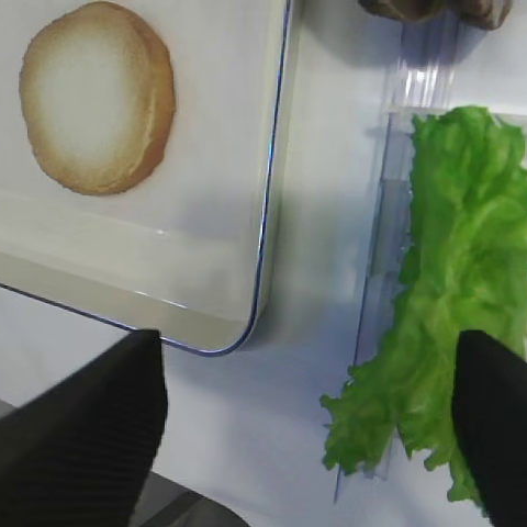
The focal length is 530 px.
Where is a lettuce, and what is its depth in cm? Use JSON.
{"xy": [469, 286], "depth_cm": 14.7}
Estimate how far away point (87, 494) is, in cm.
8.3
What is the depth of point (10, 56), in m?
0.318
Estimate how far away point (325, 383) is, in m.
0.257
